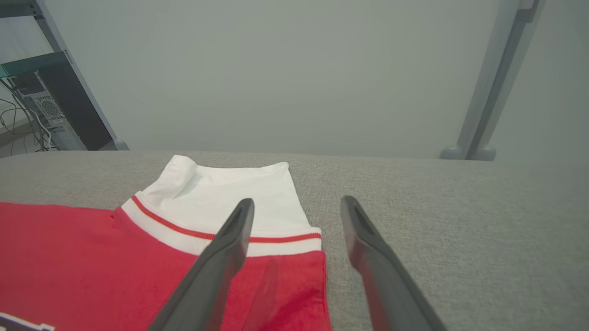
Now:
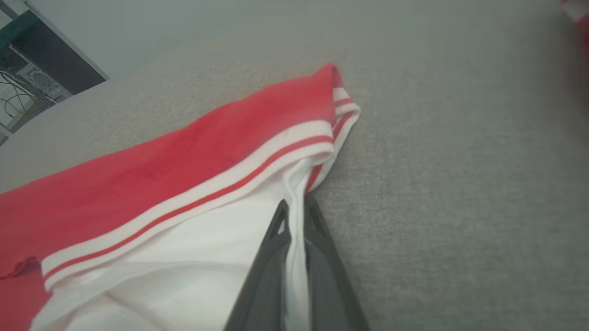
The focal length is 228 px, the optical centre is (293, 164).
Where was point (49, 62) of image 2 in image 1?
[65, 95]
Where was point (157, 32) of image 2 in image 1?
[181, 112]
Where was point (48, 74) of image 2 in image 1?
[58, 105]
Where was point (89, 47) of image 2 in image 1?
[108, 104]
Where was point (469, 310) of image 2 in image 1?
out of view
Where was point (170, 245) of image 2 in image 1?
out of view
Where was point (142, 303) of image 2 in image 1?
out of view
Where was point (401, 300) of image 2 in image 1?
out of view
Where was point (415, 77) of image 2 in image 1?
out of view
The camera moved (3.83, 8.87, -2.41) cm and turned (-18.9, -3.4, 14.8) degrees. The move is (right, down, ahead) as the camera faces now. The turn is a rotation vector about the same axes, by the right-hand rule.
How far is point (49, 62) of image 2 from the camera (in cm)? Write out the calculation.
Same point in image 1: (65, 95)
Lens distortion: too large to triangulate
Estimated depth ~ 85.2 cm
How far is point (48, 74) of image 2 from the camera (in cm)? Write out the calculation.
Same point in image 1: (58, 105)
Lens distortion: too large to triangulate
Estimated depth ~ 84.8 cm
